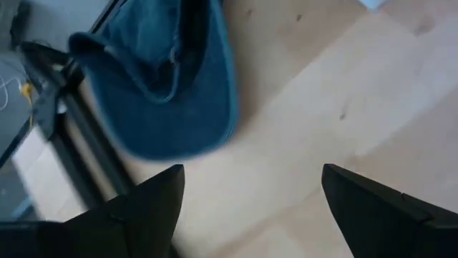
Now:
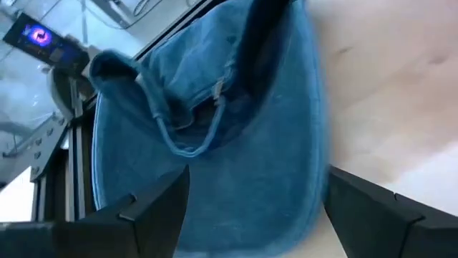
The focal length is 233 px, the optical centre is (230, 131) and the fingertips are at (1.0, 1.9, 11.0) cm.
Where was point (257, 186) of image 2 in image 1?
[207, 111]
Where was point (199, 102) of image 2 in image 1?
[160, 63]
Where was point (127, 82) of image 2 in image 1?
[99, 53]
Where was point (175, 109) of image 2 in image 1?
[145, 69]
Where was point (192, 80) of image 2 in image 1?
[151, 47]
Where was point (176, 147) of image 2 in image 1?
[154, 98]
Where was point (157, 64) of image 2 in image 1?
[119, 35]
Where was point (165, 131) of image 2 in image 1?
[145, 90]
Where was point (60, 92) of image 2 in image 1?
[37, 66]
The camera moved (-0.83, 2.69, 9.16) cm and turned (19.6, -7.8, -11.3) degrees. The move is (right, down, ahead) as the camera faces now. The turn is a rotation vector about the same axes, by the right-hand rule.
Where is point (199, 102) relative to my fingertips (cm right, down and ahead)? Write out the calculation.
In image 1: (160, 63)
Lens distortion: small
With the camera's turn undone = (160, 63) rotated by (-19.6, 7.8, 11.3) degrees = (202, 136)
Parallax in y = 136 - 102 = 34 px
Pixels from centre = 136 - 131 = 5 px
Depth = (focal length · move down - pixels from centre · move ahead) / parallax = (233 · 2.69 - 5 · 9.16) / 34 = (626.77 - 45.8) / 34 = 580.97 / 34 = 17.1 cm
Right of the camera = (x - centre x) · depth / focal length = (199 - 230) · 17.1 / 233 = -2.3 cm
Down from the camera = (y - centre y) · depth / focal length = (102 - 131) · 17.1 / 233 = -2.1 cm
From the fingertips = (right, down, depth) - fingertips = (-2.3, -2.1, 17.1) - (1.0, 1.9, 11.0) = (-3.3, -4.0, 6.1) cm
Between the fingers? no
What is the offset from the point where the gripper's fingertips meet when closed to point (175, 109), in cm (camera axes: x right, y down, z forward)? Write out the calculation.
In image 1: (145, 69)
Lens distortion: small
With the camera's turn undone = (145, 69) rotated by (-19.6, 7.8, 11.3) degrees = (187, 139)
Parallax in y = 139 - 109 = 30 px
Pixels from centre = 139 - 131 = 8 px
Depth = (focal length · move down - pixels from centre · move ahead) / parallax = (233 · 2.69 - 8 · 9.16) / 30 = (626.77 - 73.28) / 30 = 553.49 / 30 = 18.4 cm
Right of the camera = (x - centre x) · depth / focal length = (175 - 230) · 18.4 / 233 = -4.3 cm
Down from the camera = (y - centre y) · depth / focal length = (109 - 131) · 18.4 / 233 = -1.7 cm
From the fingertips = (right, down, depth) - fingertips = (-4.3, -1.7, 18.4) - (1.0, 1.9, 11.0) = (-5.3, -3.6, 7.4) cm
Between the fingers? no
